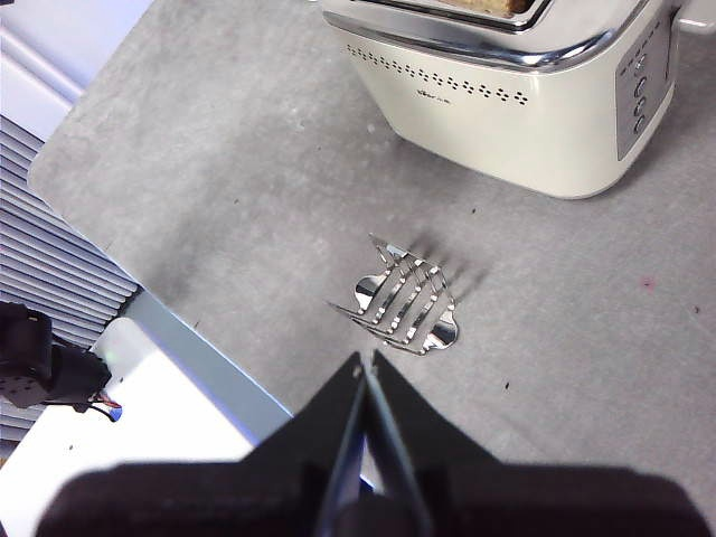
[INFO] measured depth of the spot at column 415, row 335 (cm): 45.0
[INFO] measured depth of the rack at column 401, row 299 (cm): 46.9
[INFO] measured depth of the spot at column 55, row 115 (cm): 130.3
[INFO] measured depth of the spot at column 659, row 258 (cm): 39.0
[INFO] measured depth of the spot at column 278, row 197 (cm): 58.4
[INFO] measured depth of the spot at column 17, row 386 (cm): 46.4
